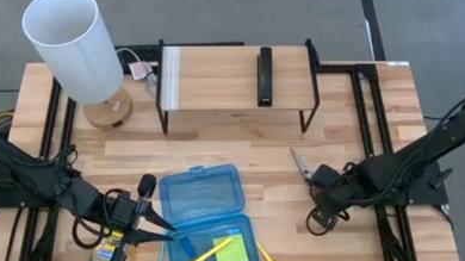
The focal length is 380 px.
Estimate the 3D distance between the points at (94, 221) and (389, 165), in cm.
58.5
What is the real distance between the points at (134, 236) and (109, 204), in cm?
7.8
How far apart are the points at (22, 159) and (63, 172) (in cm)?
7.9
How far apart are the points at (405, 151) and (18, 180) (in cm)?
84.2
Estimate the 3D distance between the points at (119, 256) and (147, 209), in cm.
9.8
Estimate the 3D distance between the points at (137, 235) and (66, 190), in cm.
15.6
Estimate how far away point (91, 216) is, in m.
0.725
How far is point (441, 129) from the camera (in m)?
0.708
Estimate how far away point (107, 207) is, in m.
0.726
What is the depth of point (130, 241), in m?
0.711
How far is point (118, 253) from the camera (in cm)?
68.9
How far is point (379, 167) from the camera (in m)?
0.756
